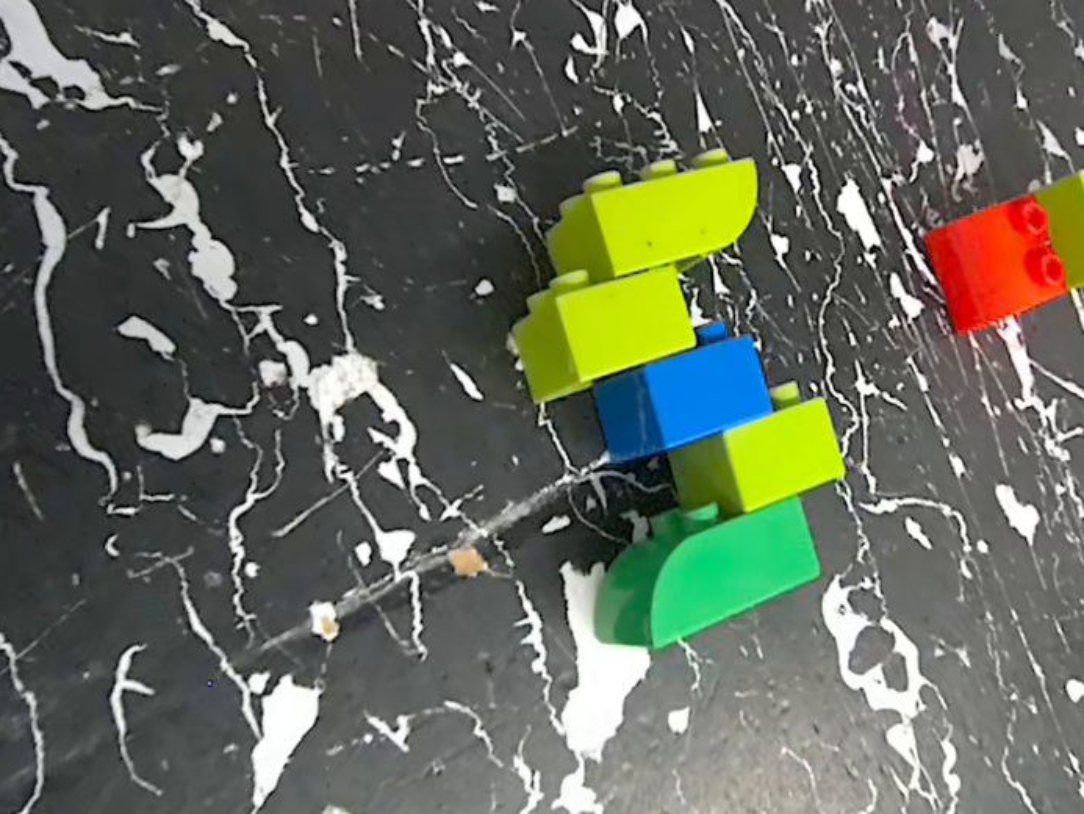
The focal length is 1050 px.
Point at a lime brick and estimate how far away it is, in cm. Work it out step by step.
Position in the image: (645, 223)
Edges: (548, 239), (757, 194)
Span in the image = sqrt((757 - 548)^2 + (239 - 194)^2) = 214 px
True span ≈ 5.2 cm
Distance = focal length * true span / span in the image = 1050 * 5.2 / 214 = 25.5 cm
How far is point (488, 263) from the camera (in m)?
0.258
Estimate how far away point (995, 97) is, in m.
0.352
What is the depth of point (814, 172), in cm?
31.0
